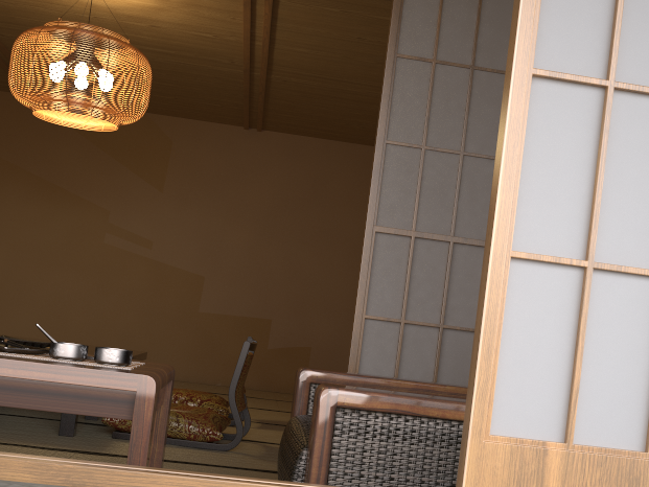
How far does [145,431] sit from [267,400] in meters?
5.89

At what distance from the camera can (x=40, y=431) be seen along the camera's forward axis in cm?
444

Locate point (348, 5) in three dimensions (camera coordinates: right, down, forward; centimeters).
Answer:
(14, -135, 539)

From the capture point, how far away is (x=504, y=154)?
1.43 metres

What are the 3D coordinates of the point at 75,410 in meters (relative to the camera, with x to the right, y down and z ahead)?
(-0.53, 0.35, 1.97)

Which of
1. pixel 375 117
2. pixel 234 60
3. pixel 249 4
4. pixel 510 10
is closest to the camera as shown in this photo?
pixel 510 10

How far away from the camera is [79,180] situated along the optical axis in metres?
8.90

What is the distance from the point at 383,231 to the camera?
10.1 ft

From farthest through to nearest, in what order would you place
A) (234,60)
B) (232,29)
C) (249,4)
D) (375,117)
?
(375,117) > (234,60) > (232,29) > (249,4)

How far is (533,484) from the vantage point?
1387 mm

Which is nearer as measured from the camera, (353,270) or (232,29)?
(232,29)

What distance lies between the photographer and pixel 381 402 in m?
1.88

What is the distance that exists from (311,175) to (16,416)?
4.76 m

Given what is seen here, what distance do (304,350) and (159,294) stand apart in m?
1.49

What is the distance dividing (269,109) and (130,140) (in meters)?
1.58

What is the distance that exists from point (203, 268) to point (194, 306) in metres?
0.38

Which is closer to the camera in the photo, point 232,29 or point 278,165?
point 232,29

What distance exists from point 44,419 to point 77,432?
0.40 m

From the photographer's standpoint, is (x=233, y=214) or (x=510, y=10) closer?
(x=510, y=10)

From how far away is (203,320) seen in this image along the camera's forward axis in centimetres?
889

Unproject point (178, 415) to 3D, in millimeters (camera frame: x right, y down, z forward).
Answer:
(-713, 838, 4500)

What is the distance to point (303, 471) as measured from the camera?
6.47ft

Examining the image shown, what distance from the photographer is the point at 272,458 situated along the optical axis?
14.5 feet
